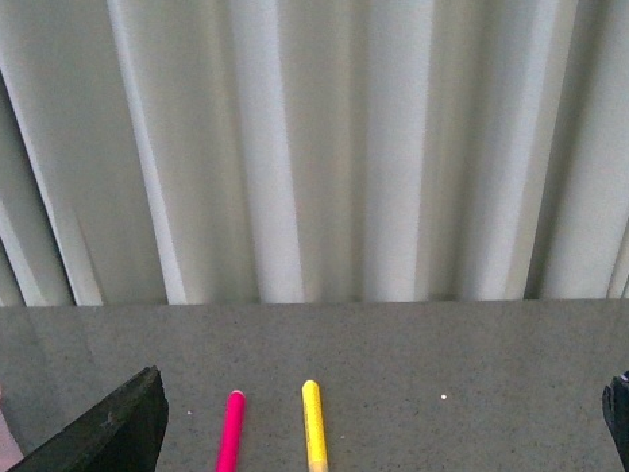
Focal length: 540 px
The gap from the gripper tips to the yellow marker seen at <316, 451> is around three hundred seventy-four millimetres.
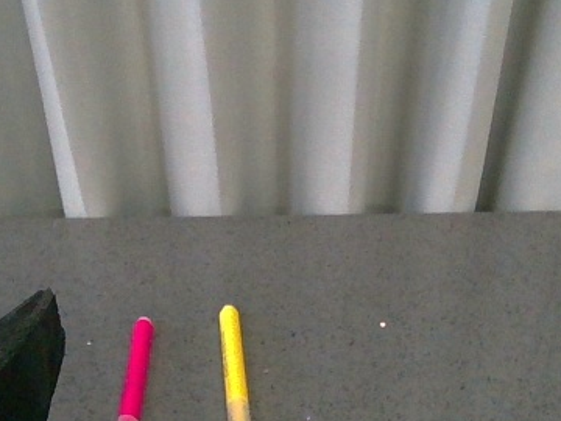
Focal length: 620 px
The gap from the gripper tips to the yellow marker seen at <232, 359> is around three hundred ninety-one millimetres.
